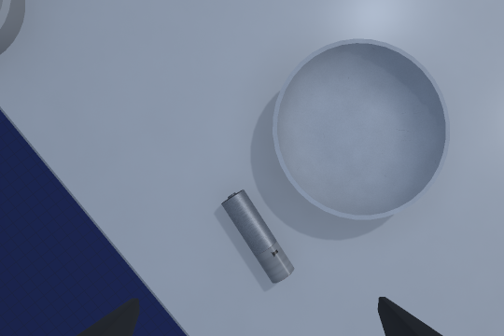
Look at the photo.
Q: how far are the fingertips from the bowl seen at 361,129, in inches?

The bowl seen at 361,129 is located 7.0 in from the end effector's fingertips.

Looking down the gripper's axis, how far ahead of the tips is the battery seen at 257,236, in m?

The approach depth from the fingertips to the battery seen at 257,236 is about 0.118 m.

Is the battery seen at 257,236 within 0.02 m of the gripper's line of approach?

Nope

